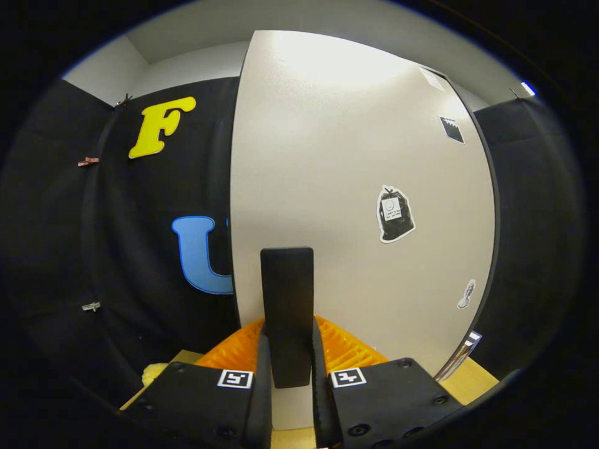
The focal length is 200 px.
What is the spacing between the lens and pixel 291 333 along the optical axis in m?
0.12

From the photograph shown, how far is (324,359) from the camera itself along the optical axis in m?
0.08

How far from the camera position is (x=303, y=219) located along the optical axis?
0.16 metres

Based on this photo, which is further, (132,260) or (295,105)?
(132,260)

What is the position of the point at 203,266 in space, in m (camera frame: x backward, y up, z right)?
(-0.569, -0.147, -0.295)

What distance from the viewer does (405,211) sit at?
172mm

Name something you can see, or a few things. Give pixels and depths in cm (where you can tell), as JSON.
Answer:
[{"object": "small grey sticker", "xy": [467, 294]}, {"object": "light wooden floor board", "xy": [474, 377]}, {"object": "tall black rectangular bar handle", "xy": [289, 294], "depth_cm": 11.9}, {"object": "black bag-shaped sticker", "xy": [394, 213], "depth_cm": 17.1}]

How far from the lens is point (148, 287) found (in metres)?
0.52

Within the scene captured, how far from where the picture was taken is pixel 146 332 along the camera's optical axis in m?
0.51

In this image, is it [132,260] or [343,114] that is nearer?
[343,114]

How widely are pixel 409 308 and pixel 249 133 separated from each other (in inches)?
9.72

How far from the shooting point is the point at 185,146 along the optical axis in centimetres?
55.6

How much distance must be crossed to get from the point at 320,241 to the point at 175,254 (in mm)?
574

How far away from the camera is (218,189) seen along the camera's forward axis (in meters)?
0.58

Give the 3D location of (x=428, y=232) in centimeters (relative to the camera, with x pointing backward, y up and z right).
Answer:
(-17.5, -0.8, 12.9)

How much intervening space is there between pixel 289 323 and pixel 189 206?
576mm

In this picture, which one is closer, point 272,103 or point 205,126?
point 272,103

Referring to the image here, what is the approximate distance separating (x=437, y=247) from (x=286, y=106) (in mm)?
217
